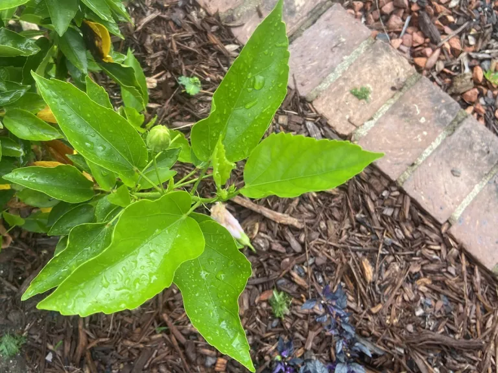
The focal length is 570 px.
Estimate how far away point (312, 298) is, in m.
1.155
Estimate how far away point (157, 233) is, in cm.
62.7
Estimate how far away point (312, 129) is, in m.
1.236
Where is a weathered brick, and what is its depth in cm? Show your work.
Location: (410, 126)
Opposite edges: (377, 165), (441, 91)
Span in pixels = sqrt((441 - 377)^2 + (165 - 91)^2) = 98 px
True span: about 21.1 cm
Distance from the camera = focal length * true span / span in pixels = 570 * 21.1 / 98 = 122.7 cm
